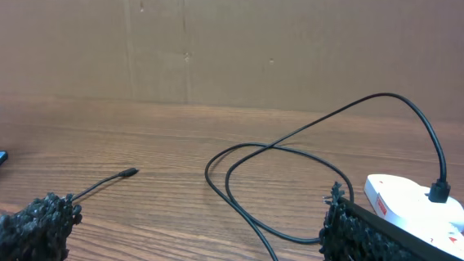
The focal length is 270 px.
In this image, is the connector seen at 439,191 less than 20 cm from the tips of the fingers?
nope
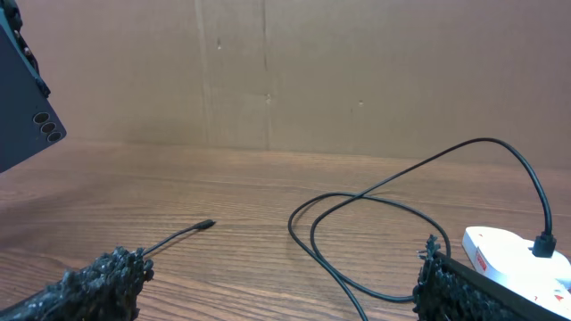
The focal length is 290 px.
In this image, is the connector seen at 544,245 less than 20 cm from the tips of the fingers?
nope
